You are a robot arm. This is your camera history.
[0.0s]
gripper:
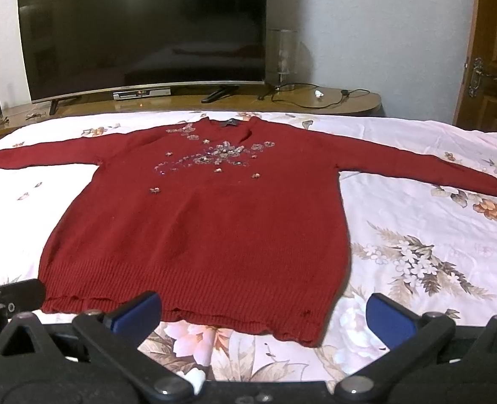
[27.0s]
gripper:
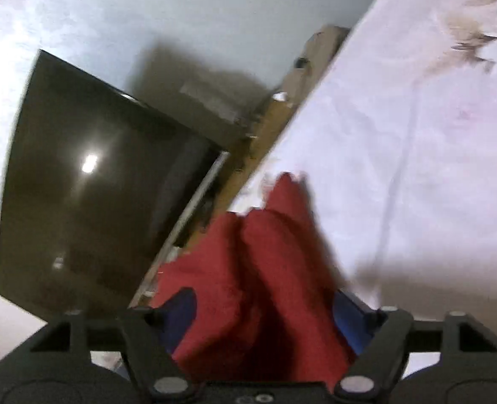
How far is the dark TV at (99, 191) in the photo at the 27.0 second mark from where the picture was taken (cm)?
94.7
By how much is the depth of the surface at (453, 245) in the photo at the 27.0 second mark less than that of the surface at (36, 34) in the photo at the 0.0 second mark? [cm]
95.9
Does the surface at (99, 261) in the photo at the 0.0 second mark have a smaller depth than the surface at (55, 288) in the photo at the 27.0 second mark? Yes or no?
yes
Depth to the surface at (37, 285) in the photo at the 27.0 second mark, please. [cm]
112.7
